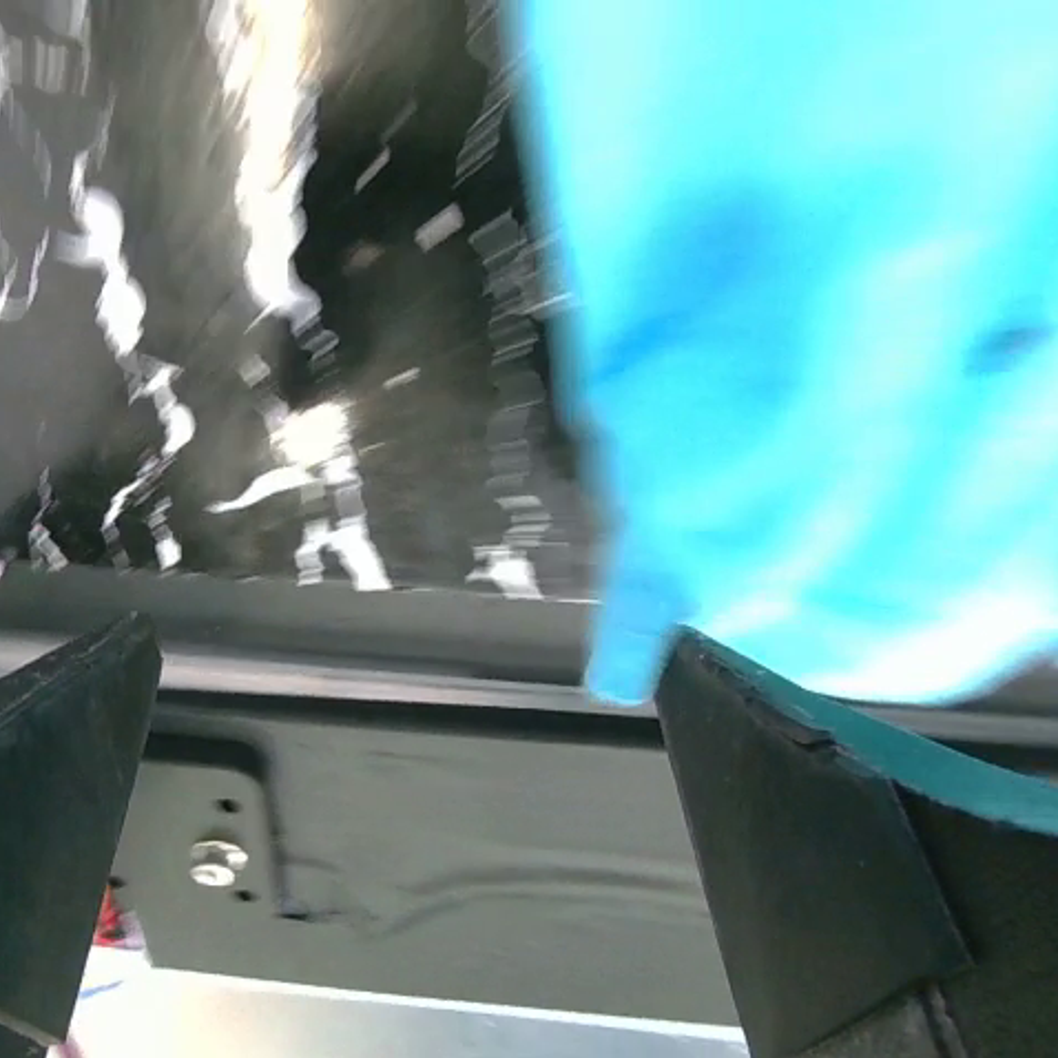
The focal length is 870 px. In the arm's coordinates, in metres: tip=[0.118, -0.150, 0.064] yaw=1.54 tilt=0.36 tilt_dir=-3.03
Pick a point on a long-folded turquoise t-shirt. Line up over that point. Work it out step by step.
Long-folded turquoise t-shirt: pixel (837, 215)
Going straight down, the gripper lands at: (418, 523)
Offset right in the image ≈ 0.071 m
Offset up in the image ≈ 0.068 m
Image right, in the arm's axes = (cos(yaw), sin(yaw)) = (cos(1.54), sin(1.54)) = (0.031, 1.000)
Image up, in the arm's axes = (-sin(yaw), cos(yaw)) = (-1.000, 0.031)
Move = offset right × image right + offset up × image up = 0.071 × (0.031, 1.000) + 0.068 × (-1.000, 0.031) = (-0.066, 0.073) m
Target = tip + move = (0.118, -0.150) + (-0.066, 0.073) = (0.052, -0.077) m
Length of the move = √((-0.066)² + 0.073²) = 0.098 m
Lined up before moving (within 0.02 m)? 0.098 ≥ 0.02, so no
